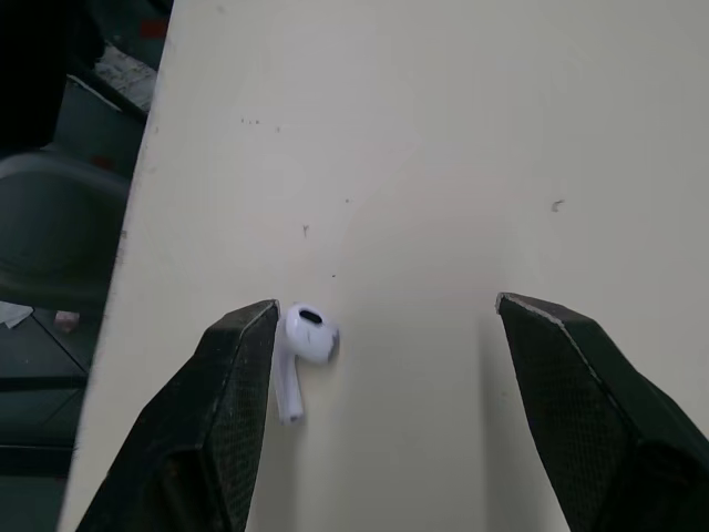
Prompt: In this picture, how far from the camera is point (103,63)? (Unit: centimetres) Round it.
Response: 86 cm.

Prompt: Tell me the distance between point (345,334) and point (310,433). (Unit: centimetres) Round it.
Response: 3 cm.

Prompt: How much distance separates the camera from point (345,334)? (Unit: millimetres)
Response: 123 mm.

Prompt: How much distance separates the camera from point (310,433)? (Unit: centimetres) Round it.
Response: 12 cm.

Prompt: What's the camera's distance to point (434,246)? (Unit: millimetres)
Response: 129 mm.

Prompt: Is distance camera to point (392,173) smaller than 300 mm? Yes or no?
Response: Yes.

